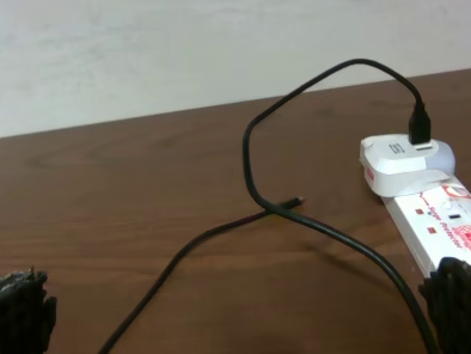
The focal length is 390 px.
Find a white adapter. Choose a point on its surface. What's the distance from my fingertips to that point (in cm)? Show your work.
Where the fingertips would meet: pixel (226, 303), depth ≈ 9.5 cm
White adapter: pixel (407, 168), depth ≈ 31.4 cm
Forward = object depth − fingertip depth = 31.4 − 9.5 = 21.9 cm
Right of the fingertips ≈ 14.6 cm
Down from the fingertips ≈ -2.9 cm
Straight-line distance = √(forward² + right² + down²) = √(21.9² + 14.6² + (-2.9)²) = 26.5 cm
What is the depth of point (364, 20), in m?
0.550
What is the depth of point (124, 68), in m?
0.592
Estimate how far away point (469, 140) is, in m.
0.423
